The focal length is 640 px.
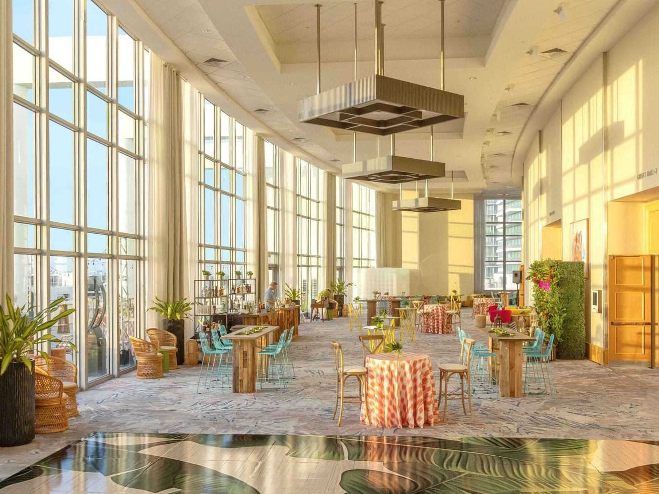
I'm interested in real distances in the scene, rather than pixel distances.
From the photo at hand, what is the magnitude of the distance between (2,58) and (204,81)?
6803 mm

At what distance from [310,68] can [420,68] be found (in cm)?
190

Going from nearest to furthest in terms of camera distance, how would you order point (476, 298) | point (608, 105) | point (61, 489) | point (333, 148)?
point (61, 489)
point (608, 105)
point (333, 148)
point (476, 298)

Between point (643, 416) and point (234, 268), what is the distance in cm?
1192

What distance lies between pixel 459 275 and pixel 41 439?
26909mm

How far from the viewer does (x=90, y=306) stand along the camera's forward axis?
1044 centimetres

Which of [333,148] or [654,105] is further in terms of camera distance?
[333,148]

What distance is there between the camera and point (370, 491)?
5.22 meters

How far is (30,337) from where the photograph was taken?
6.99 m

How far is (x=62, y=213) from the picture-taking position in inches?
377

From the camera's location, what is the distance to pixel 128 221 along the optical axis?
11.8 meters

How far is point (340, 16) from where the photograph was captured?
1005 cm

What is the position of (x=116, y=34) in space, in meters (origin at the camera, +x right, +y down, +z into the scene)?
(-3.56, -3.57, 11.04)

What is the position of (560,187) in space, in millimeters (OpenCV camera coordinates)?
(5767, -1480, 15714)

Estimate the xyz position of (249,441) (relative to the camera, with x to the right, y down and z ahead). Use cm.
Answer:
(-84, 206, 691)

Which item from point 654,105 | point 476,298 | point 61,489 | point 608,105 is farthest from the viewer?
point 476,298

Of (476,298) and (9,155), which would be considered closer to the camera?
(9,155)

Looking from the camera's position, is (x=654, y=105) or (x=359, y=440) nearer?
(x=359, y=440)

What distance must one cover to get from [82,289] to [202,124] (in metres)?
6.26

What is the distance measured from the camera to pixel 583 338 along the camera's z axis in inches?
503

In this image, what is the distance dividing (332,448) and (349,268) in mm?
22217

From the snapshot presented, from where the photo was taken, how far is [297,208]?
22.9 meters

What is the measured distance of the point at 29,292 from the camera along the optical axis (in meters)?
8.70
